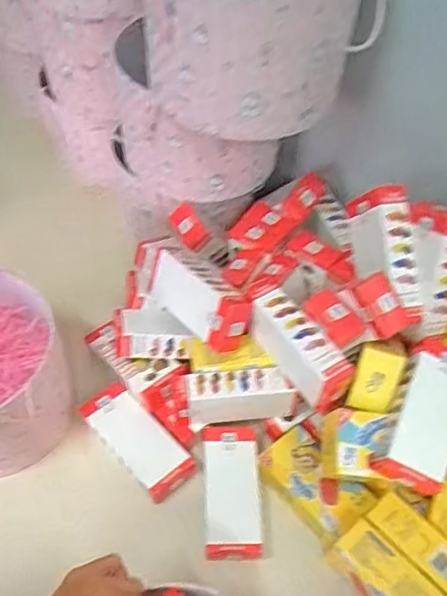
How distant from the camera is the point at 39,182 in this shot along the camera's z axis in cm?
122.4

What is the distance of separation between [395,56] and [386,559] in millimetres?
589

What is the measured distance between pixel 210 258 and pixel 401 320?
308 mm

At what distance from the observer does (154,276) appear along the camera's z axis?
28.72 inches

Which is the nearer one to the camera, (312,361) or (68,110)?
(312,361)

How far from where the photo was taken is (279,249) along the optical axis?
72.3 centimetres

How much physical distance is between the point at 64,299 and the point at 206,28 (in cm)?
57.1

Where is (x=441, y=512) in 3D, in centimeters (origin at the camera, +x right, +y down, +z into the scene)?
(22.7, 22.3, 54.8)

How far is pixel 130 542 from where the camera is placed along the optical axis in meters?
0.63

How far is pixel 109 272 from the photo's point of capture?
3.212ft

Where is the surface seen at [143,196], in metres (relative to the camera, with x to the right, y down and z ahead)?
(-0.120, -0.149, 0.852)

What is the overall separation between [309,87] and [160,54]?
0.530 ft

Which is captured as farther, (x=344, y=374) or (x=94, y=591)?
(x=344, y=374)

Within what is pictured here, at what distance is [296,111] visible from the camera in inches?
24.98

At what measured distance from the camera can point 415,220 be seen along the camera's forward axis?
0.65 m

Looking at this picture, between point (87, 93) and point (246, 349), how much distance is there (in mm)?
512

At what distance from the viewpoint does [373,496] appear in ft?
2.01

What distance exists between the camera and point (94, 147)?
100.6 cm

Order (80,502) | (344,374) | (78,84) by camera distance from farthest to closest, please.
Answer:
1. (78,84)
2. (80,502)
3. (344,374)

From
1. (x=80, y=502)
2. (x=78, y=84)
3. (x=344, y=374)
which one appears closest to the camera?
(x=344, y=374)

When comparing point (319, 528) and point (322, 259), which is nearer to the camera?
point (319, 528)

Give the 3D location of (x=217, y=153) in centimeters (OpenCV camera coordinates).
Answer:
(-0.8, -17.8, 72.4)

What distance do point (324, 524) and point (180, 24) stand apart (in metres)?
0.54
